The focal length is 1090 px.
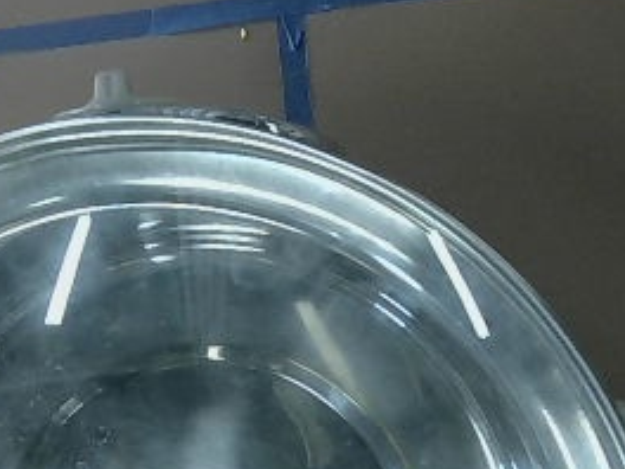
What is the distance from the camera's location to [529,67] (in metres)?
0.384

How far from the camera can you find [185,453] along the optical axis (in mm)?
331

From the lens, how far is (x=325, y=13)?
0.394 m

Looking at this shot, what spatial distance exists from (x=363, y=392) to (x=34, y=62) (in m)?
0.181

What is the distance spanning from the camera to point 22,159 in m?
0.266

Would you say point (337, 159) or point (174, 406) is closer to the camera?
point (337, 159)

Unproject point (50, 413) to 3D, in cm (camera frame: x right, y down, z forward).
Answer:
(-7.8, 5.4, 32.5)

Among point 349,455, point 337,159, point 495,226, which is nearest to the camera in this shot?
point 337,159

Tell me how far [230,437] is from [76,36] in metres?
0.163

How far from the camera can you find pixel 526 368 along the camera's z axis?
24.8cm

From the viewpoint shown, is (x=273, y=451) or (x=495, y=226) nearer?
(x=273, y=451)

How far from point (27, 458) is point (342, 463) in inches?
3.72

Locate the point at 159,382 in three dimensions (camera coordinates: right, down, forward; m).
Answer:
(-0.046, 0.045, 0.328)

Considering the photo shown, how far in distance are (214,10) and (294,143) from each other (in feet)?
0.513

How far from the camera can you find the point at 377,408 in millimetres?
313

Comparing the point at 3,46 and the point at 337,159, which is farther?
the point at 3,46

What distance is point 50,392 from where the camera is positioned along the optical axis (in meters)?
0.322

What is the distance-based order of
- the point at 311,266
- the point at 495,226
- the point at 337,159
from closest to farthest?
the point at 337,159 → the point at 311,266 → the point at 495,226

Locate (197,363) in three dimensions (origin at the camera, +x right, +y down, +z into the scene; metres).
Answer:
(-0.034, 0.039, 0.326)

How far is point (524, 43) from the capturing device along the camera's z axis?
385 millimetres

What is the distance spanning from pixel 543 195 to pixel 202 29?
5.30 inches

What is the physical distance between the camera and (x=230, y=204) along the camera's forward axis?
0.889ft

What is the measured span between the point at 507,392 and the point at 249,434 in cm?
10.3
